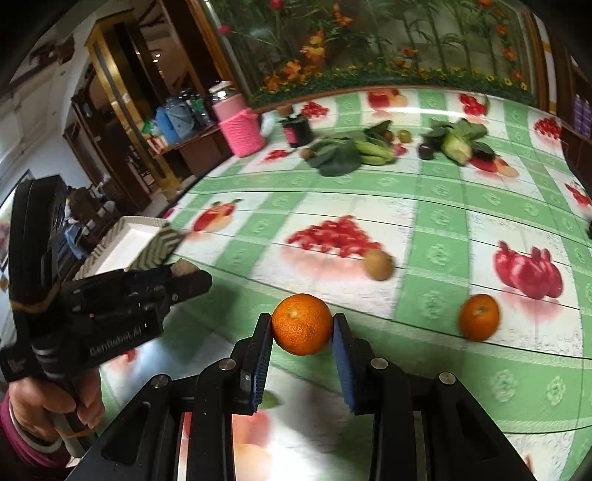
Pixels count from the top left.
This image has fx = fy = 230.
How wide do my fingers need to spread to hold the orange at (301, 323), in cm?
3.0
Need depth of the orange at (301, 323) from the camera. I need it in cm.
10.6
